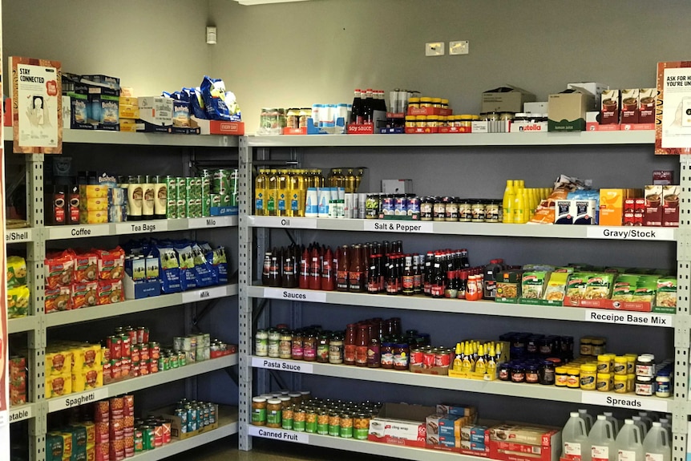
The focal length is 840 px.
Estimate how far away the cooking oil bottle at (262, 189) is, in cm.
571.5
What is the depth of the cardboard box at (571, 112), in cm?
459.8
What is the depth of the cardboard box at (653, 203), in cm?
445.7
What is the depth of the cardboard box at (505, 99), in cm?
494.9
